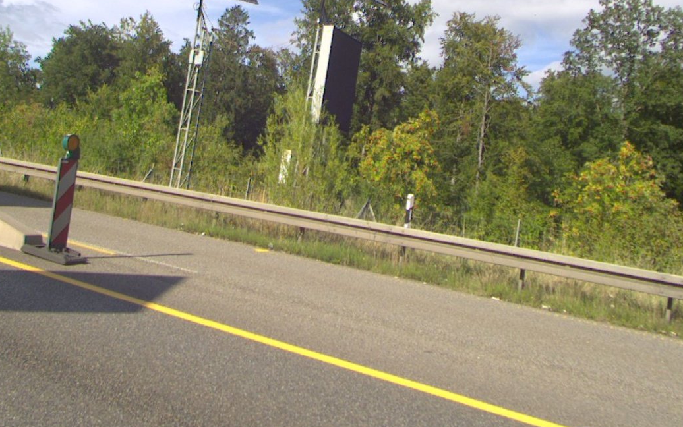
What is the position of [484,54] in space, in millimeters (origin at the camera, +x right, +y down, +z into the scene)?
(12737, -13807, 58898)

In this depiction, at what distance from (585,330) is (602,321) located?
1145 mm

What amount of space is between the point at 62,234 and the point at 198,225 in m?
4.99

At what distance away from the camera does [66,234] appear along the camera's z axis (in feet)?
25.7

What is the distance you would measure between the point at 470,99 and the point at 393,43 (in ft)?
46.2

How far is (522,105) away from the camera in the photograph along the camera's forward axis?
187ft

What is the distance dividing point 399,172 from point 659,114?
57410 mm

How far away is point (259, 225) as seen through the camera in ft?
43.9

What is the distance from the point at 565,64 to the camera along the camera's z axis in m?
61.9

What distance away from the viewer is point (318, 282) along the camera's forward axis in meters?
8.92

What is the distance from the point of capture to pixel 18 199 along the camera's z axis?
13500mm

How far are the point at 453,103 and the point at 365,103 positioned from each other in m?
10.6

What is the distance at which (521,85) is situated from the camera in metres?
58.3

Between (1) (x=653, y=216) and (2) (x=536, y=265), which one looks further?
(1) (x=653, y=216)

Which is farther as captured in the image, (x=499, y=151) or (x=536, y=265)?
(x=499, y=151)

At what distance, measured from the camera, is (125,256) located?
8634mm

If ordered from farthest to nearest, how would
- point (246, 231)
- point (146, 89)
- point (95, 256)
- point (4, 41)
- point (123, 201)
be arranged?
1. point (4, 41)
2. point (146, 89)
3. point (123, 201)
4. point (246, 231)
5. point (95, 256)

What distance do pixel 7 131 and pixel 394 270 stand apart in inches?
1218

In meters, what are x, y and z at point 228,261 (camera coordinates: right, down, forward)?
(-1.69, 0.68, 9.60)

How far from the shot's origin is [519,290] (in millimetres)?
10377

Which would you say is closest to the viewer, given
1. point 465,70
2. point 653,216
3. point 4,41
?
point 653,216

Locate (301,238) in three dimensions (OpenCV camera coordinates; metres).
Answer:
(-0.76, 0.44, 12.08)
